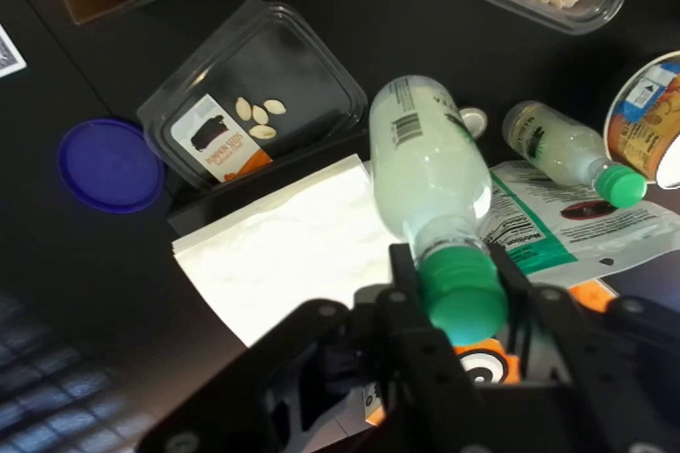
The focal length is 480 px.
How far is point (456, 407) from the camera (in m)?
0.080
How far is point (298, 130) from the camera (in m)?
0.429
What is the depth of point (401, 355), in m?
0.095
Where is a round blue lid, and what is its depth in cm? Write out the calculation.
Pixel: (111, 167)
Opposite edges: (81, 123), (137, 210)
Apparent size = sqrt((137 - 81)^2 + (210 - 123)^2) = 103 px
Physical size ≈ 8.6 cm
Depth = focal length * physical size / apparent size = 480 * 8.6 / 103 = 40.1 cm
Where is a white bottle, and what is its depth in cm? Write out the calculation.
Pixel: (433, 185)
Opposite edges: (392, 232), (491, 184)
Apparent size = sqrt((491 - 392)^2 + (232 - 184)^2) = 110 px
Physical size ≈ 4.5 cm
Depth = focal length * physical size / apparent size = 480 * 4.5 / 110 = 19.6 cm
